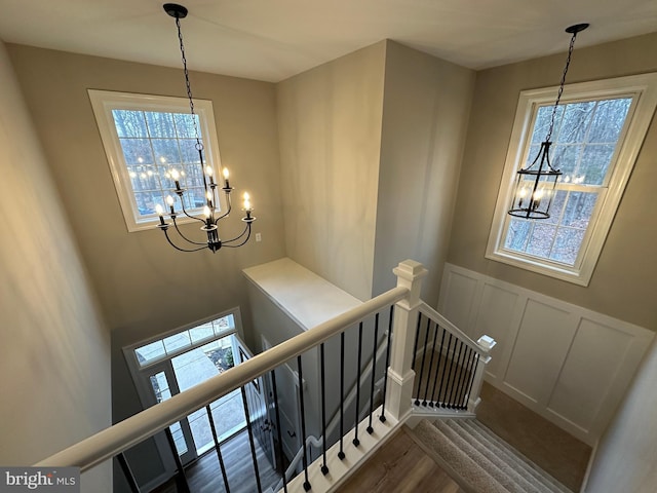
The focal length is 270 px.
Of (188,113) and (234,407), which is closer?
(188,113)

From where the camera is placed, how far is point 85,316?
2346 millimetres

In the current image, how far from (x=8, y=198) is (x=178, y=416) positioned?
69.0 inches

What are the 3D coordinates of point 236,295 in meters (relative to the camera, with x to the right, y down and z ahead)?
(-1.37, 0.73, 3.98)

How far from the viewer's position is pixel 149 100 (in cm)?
283

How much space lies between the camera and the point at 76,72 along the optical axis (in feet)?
8.04

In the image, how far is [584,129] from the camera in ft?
8.50

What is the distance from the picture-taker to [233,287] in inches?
155

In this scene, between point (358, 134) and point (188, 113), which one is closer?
point (358, 134)

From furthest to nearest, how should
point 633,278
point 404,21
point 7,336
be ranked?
1. point 633,278
2. point 404,21
3. point 7,336

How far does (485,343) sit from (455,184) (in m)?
1.96

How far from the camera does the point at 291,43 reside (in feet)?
7.38

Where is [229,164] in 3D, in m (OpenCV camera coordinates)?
(-1.28, -1.06, 3.46)

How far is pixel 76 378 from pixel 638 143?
4.68 meters

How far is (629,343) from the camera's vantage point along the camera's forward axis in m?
2.53

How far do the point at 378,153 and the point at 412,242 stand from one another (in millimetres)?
1205

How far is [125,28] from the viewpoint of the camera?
6.42ft

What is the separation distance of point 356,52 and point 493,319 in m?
3.48

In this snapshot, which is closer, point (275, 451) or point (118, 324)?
point (118, 324)

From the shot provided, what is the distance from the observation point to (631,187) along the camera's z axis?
233 cm

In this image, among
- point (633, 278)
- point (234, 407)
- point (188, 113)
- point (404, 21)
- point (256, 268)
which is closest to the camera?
point (404, 21)

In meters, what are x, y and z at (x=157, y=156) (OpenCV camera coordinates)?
(-1.98, -1.04, 3.10)

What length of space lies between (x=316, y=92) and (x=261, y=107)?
3.24 feet
